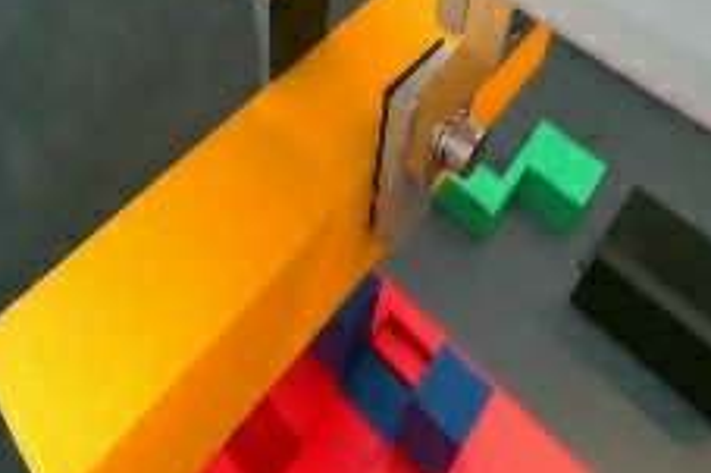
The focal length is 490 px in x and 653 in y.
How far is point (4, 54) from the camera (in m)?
0.33
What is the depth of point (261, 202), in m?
0.13
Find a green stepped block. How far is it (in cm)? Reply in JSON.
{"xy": [555, 173], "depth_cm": 40.2}
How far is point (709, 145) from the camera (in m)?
0.46
